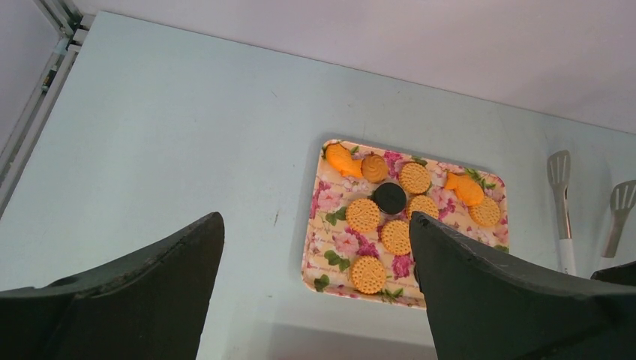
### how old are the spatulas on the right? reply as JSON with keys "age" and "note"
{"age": null, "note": "can't tell the spatulas' age from a photo"}

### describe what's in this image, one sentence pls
A view past two black gripper fingers of a pale tabletop with a floral-patterned board or mat holding round tan cookie-like discs, orange fish-shaped pieces and a black round object, with two slotted spatulas off to the right.

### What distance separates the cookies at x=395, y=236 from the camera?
About 17 in

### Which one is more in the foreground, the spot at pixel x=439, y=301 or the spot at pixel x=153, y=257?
The spot at pixel x=153, y=257

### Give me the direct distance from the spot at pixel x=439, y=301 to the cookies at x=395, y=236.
About 13 in

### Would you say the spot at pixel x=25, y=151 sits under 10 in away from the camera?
No

